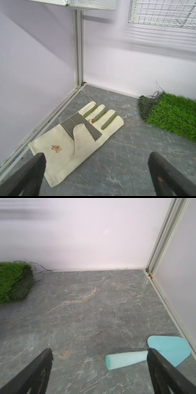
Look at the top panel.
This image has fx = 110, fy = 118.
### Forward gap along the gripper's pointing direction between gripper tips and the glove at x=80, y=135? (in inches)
~6.6 in

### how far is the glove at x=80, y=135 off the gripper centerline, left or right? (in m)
0.039 m left

